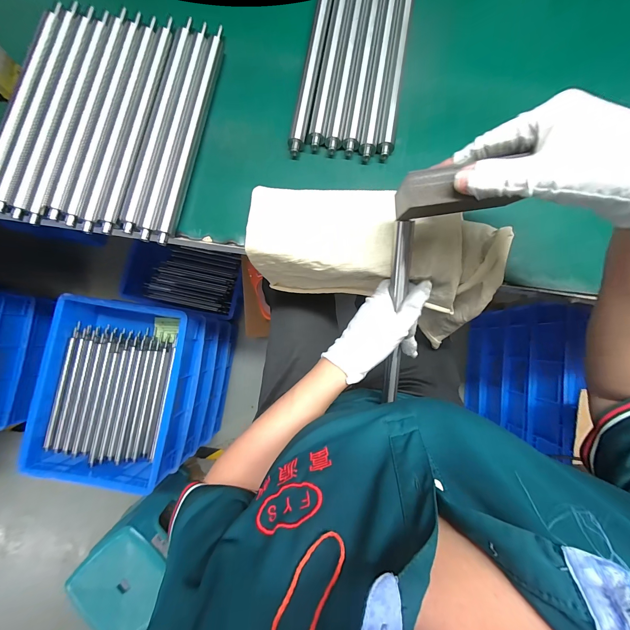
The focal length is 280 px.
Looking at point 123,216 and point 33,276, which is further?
point 33,276

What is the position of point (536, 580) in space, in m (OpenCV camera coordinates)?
(0.107, 0.128, 0.133)

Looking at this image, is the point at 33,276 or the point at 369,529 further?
the point at 33,276

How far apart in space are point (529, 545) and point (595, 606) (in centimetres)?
2.6

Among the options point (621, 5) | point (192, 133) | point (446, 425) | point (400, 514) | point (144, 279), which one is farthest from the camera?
point (144, 279)

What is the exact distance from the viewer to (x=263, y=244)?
305 millimetres

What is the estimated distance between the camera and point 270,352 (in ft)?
1.520

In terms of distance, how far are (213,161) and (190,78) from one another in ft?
0.335

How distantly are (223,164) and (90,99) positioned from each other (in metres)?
0.166

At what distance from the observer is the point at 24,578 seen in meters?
0.974

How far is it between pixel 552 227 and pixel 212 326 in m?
0.771

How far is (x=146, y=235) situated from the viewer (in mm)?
297

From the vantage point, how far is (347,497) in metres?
0.187

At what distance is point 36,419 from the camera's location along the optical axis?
61.5 cm

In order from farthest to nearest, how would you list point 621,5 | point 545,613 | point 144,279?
1. point 144,279
2. point 621,5
3. point 545,613

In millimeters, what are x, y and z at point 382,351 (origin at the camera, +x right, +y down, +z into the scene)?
(72, 38, 293)

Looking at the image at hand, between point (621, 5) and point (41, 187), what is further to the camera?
point (621, 5)

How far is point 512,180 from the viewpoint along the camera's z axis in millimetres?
176

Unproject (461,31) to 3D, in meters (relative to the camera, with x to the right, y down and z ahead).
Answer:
(0.212, -0.410, 0.398)

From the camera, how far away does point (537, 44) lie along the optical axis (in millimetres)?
402

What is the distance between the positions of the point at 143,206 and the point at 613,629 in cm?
43.4

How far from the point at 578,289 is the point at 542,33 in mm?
390

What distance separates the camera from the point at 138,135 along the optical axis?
31.0cm
